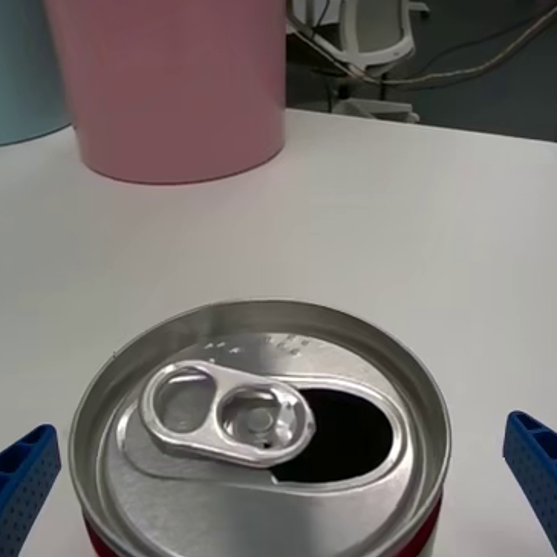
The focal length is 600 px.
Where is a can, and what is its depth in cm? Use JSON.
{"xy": [265, 508], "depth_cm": 7.3}
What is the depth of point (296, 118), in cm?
48.0
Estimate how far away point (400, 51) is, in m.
2.39
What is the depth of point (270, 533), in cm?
7.1
